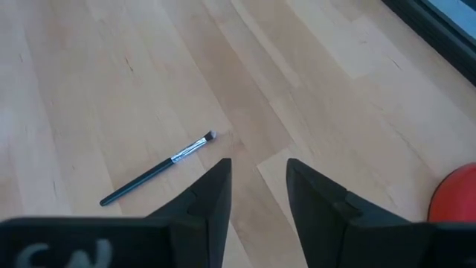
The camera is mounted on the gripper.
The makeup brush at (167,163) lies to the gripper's left.
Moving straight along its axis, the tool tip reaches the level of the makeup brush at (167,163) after 13.1 cm.
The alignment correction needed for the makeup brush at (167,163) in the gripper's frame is 8.5 cm left and 6.1 cm down.
